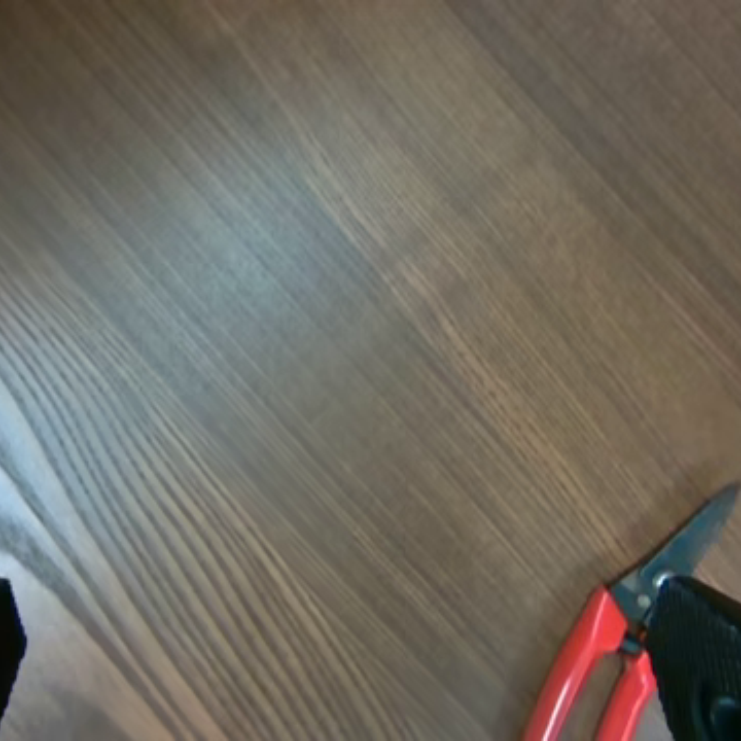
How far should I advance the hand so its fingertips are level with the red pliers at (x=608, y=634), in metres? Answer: 0.151 metres.
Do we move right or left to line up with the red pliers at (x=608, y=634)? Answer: Right.
